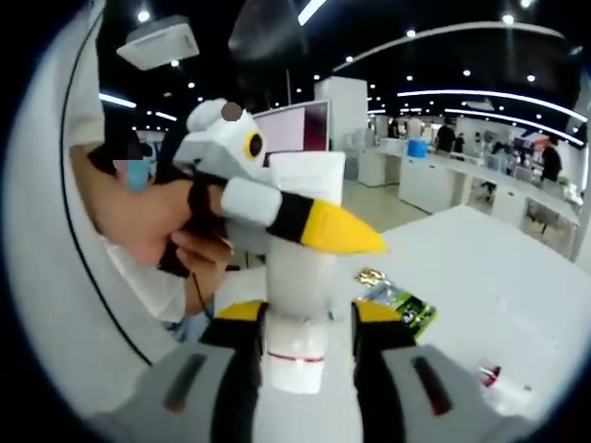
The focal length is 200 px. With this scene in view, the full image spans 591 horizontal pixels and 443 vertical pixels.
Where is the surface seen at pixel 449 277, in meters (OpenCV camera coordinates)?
(0.392, 0.150, 0.375)

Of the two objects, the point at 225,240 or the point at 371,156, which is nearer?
the point at 225,240

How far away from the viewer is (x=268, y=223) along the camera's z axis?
10.7cm

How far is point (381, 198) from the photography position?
312.7cm

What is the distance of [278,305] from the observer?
0.392ft

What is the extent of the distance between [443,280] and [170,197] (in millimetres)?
550

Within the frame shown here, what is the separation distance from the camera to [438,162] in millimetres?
2244

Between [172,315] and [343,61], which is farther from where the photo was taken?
[343,61]

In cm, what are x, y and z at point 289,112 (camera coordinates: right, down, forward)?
(-2.4, -38.5, 62.0)

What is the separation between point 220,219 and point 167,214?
0.043m

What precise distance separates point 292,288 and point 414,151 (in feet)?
10.484

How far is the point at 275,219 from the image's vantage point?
0.362 ft

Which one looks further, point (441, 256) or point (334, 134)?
point (334, 134)

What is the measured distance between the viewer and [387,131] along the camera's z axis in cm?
491.7

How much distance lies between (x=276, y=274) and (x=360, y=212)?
274.8 centimetres

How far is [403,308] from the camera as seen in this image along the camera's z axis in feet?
1.099

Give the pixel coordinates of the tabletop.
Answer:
(502,267)

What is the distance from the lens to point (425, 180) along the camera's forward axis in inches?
93.70
